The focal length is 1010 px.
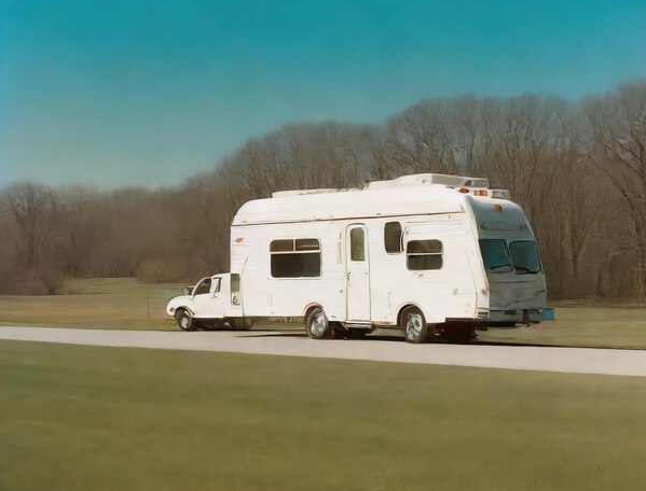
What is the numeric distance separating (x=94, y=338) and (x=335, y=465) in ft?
30.5

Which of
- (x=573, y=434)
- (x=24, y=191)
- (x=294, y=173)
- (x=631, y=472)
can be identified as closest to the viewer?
(x=631, y=472)

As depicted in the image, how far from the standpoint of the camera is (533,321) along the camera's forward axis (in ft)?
47.3

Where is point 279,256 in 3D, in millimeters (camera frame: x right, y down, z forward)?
(-699, 183, 16301)

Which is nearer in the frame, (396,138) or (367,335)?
(396,138)

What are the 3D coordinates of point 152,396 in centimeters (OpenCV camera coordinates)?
(-177, 157, 1045)

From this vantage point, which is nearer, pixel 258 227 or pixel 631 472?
pixel 631 472

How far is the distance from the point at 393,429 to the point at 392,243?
23.1 feet

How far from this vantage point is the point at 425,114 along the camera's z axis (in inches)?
482

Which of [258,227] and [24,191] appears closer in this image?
[24,191]

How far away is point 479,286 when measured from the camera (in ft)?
46.5

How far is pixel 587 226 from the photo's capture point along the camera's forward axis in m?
13.2

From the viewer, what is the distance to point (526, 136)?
1309cm

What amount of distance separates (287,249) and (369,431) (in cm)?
820

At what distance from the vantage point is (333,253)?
15.7 meters

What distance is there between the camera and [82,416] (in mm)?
9310

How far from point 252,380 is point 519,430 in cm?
403

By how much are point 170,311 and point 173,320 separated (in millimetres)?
576

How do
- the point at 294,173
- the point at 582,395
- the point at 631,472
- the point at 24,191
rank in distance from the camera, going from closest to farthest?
the point at 631,472 → the point at 582,395 → the point at 24,191 → the point at 294,173

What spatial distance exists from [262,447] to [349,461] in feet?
2.81

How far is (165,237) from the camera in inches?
487

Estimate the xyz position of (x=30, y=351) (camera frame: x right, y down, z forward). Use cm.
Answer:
(-433, 157, 1493)

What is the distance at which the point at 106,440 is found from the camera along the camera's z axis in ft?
26.6
